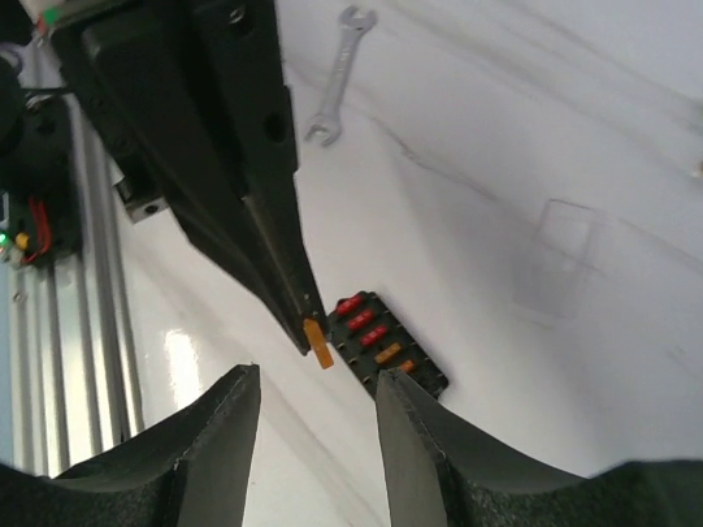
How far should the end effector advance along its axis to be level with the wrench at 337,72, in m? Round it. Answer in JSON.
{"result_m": 0.43}
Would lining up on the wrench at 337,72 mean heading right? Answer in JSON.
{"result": true}
